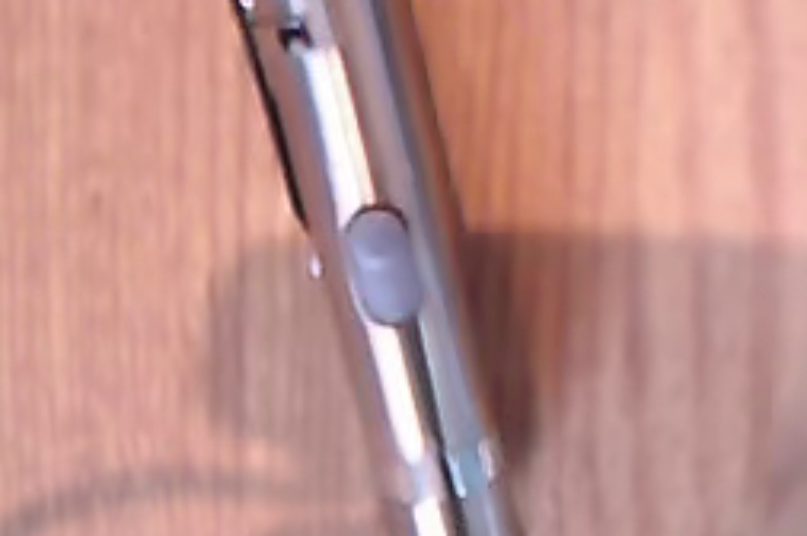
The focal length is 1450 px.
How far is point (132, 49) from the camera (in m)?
0.171
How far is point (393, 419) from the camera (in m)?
0.174
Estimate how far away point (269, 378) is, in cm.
18.5
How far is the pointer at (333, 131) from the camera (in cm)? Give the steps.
True span ≈ 1.9 cm
Endpoints: (275, 144), (434, 109)
Span in pixels = √((434 - 275)² + (144 - 109)²) = 163 px
Depth = focal length × true span / span in pixels = 1450 × 1.9 / 163 = 16.9 cm
